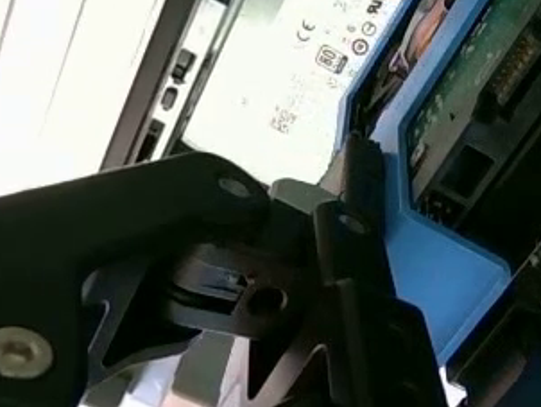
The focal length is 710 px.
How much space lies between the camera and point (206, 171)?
11.1cm

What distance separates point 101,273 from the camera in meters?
0.09

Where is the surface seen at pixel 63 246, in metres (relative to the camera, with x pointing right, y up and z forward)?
(-0.024, -0.005, 0.087)

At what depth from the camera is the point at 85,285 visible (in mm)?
88

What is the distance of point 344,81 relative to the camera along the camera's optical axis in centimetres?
30.3

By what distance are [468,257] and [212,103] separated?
20.5cm

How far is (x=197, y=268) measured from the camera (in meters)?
0.11

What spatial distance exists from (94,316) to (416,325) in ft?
0.14

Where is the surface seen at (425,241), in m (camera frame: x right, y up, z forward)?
(0.028, -0.007, 0.125)

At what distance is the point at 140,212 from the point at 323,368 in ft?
0.10

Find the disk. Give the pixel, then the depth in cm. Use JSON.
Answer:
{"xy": [455, 259], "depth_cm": 12.6}

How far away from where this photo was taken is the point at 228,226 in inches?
4.08

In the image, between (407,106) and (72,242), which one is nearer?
(72,242)

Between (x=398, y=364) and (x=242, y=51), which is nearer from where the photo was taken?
(x=398, y=364)

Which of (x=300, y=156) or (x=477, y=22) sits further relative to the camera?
(x=300, y=156)

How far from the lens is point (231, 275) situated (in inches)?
4.22

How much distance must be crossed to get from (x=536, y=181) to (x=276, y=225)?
48 millimetres

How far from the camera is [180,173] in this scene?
10.8 cm
